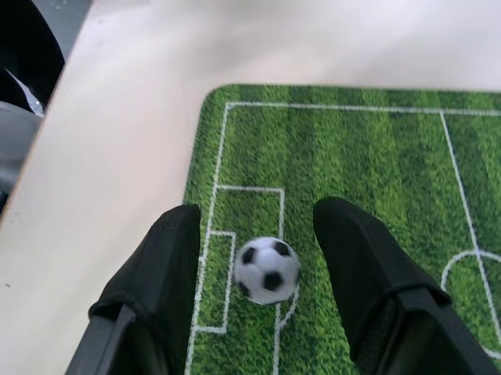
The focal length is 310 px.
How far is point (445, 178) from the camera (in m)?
0.135
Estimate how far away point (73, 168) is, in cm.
14.8
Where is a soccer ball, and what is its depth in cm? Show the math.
Location: (267, 263)
Endpoints: (266, 237), (266, 304)
Size in the image = 304 - 237 = 67 px
Actual size ≈ 2.2 cm
Depth = focal length × actual size / size in the image = 310 × 2.2 / 67 = 10.2 cm
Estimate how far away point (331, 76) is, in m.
0.166
